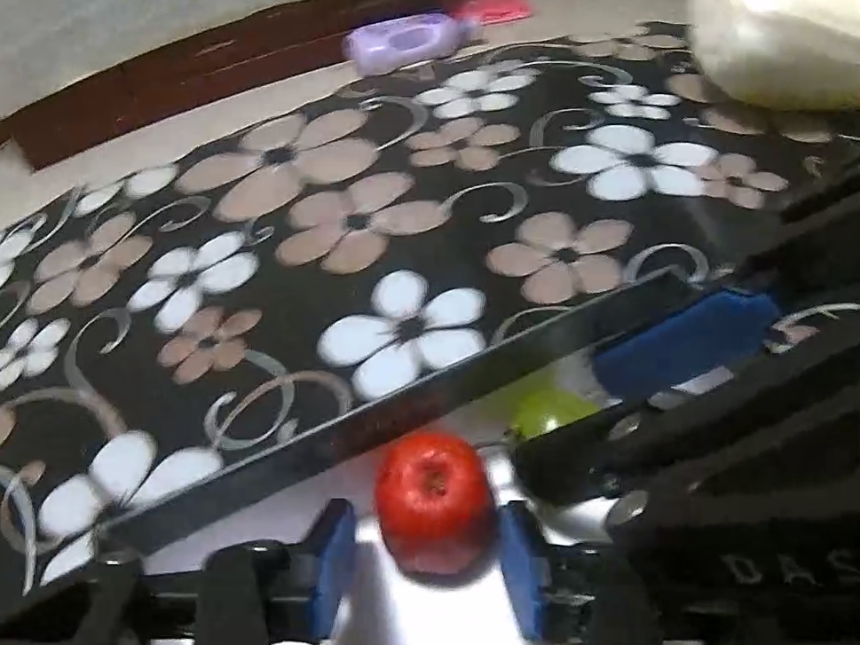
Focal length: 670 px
The photo places the red apple at (431, 487) at a depth of 15.4 cm.
The breadth of the red apple at (431, 487) is about 2.7 cm.
The green fruit at (540, 403) sits 17.6 cm from the camera.
